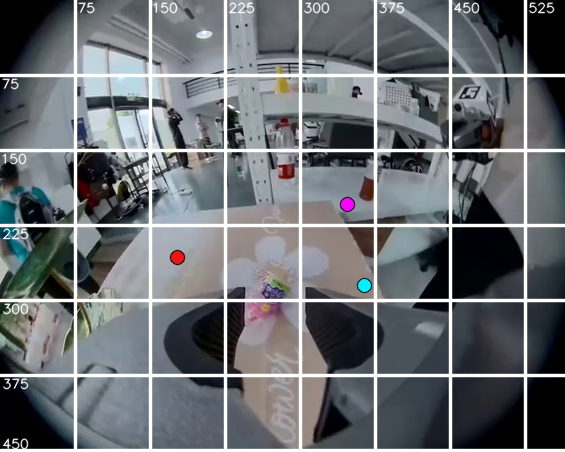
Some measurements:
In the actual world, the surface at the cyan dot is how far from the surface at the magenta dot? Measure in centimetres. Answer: 42.7 cm
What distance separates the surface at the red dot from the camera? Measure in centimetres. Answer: 23.5 cm
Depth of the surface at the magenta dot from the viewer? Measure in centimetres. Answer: 52.3 cm
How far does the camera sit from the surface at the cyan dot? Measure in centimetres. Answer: 16.7 cm
